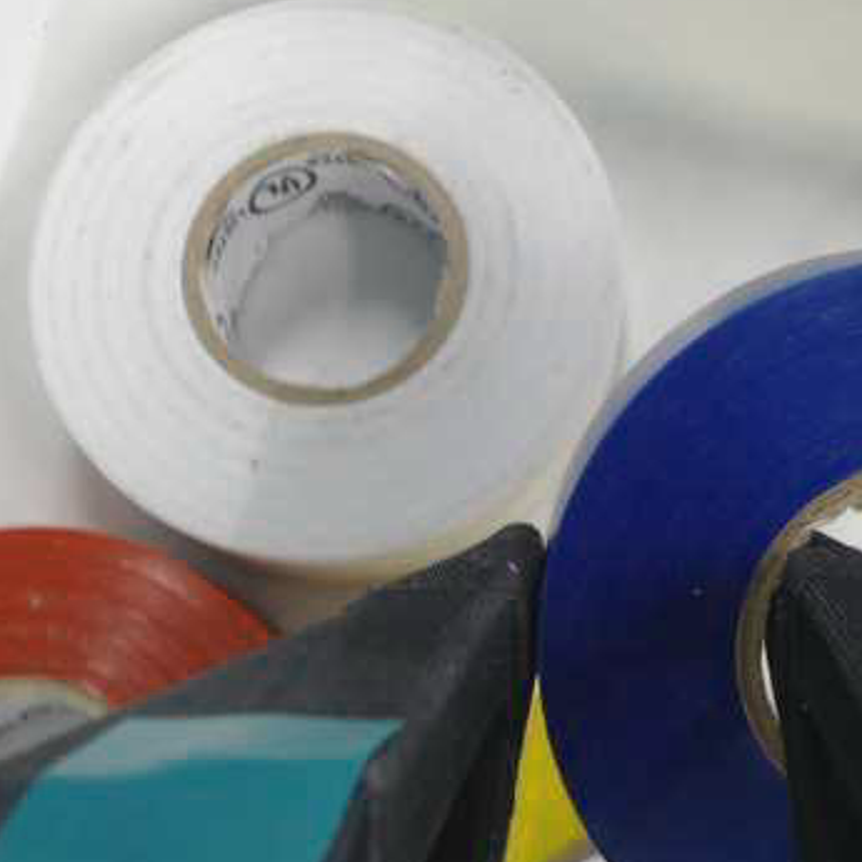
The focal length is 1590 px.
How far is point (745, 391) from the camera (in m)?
0.133
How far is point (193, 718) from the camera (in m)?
0.104
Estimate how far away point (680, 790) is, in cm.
13.7
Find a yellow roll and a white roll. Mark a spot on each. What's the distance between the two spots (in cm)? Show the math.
Yellow roll: at (545, 860), depth ≈ 18.9 cm
White roll: at (128, 346), depth ≈ 20.1 cm
Difference in the image plane ≈ 8.2 cm
Depth difference = 20.1 - 18.9 = 1.2 cm
Straight-line distance = sqrt(difference in the image plane^2 + depth difference^2) = sqrt(8.2^2 + 1.2^2) = 8.3 cm
